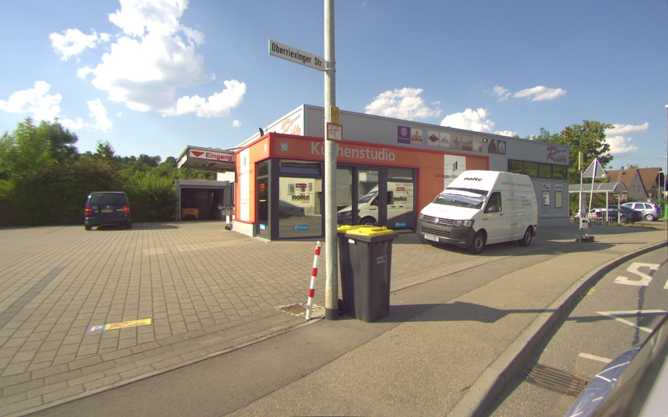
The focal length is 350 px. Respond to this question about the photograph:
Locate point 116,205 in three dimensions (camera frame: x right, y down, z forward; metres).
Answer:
(-9.20, 0.04, 14.88)

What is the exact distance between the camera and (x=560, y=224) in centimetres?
2005

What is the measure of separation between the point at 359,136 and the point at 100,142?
2308 centimetres

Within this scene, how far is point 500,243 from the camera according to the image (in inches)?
463

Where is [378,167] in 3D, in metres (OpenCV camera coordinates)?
(1.74, -1.27, 12.25)

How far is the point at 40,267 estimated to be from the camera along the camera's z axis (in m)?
6.52

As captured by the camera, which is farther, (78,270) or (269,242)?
(269,242)

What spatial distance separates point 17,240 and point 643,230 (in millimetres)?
28695

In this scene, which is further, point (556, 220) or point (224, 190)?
point (224, 190)

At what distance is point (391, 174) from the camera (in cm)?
1261

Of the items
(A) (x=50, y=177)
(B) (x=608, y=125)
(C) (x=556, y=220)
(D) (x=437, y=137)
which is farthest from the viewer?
(B) (x=608, y=125)

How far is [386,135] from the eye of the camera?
14.2 metres

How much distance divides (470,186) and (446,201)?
0.98 metres

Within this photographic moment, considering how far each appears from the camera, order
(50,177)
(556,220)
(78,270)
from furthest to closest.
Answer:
(556,220) → (50,177) → (78,270)

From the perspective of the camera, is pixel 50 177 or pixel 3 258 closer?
pixel 3 258

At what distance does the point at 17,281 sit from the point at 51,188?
1532 centimetres

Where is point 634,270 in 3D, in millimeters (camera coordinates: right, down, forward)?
(7264, 1504, 8224)

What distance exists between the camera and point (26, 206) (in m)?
16.9

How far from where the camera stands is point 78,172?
18230mm

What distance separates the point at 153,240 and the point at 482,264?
366 inches

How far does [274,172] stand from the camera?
10406 mm

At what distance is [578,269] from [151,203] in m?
20.4

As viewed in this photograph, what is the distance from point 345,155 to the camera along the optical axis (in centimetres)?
1156
